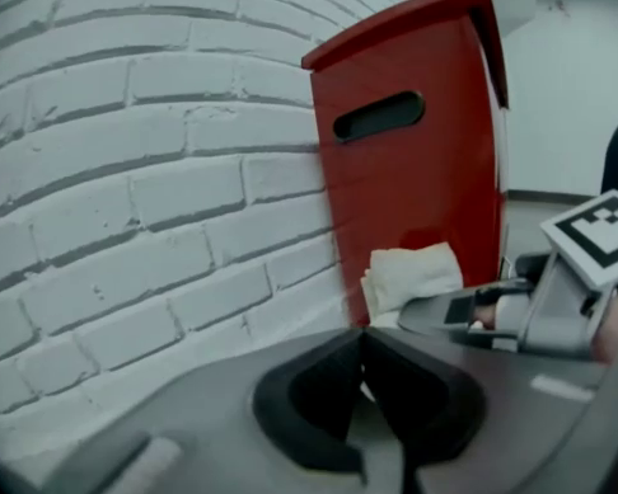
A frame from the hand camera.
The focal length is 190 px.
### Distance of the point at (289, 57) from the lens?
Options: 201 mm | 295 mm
201 mm

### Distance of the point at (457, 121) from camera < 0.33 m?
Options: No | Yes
Yes

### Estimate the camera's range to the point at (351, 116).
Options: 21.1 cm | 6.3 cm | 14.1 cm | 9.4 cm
21.1 cm

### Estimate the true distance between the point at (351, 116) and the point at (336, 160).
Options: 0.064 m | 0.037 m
0.064 m

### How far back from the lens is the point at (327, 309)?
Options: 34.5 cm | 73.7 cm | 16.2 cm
34.5 cm

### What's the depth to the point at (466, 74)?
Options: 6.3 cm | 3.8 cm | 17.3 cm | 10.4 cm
10.4 cm

